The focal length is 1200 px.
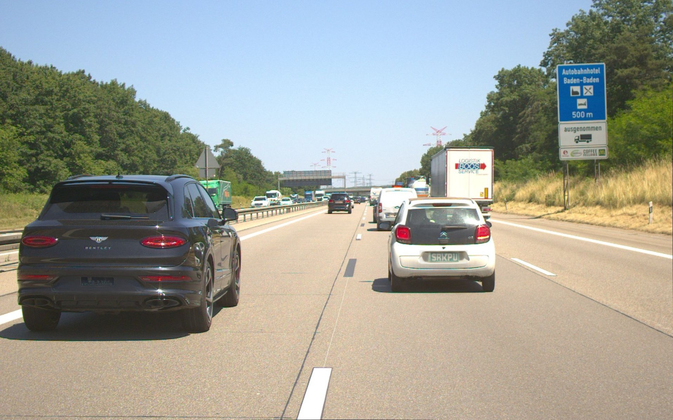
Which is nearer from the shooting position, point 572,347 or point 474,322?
point 572,347

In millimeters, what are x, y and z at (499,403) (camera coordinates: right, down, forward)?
(1167, 1387, 8467)

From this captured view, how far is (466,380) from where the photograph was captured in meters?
9.56

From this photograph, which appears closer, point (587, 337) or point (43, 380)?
point (43, 380)

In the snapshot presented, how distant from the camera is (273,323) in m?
13.8

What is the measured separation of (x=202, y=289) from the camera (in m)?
11.9

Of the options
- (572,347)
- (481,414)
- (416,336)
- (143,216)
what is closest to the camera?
(481,414)

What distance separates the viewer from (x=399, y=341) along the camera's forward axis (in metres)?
12.1

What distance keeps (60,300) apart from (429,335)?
4231 millimetres

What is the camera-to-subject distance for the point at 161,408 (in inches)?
330

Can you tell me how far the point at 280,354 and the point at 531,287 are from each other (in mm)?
8470

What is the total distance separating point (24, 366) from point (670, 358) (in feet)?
18.8

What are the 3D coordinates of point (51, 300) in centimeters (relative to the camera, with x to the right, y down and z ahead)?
(-241, 80, 1022)

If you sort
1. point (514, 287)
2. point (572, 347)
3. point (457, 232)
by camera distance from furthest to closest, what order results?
point (514, 287) → point (457, 232) → point (572, 347)

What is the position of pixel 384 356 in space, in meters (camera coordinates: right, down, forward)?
(0.46, 1.37, 11.04)

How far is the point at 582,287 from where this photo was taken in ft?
61.4

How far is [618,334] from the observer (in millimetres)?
12683

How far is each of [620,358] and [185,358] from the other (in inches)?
154

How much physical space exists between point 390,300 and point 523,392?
25.1ft

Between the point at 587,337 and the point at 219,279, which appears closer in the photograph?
the point at 587,337

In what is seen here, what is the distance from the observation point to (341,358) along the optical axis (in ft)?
35.8

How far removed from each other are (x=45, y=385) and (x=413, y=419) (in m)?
3.18

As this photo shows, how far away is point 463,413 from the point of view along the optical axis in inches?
327
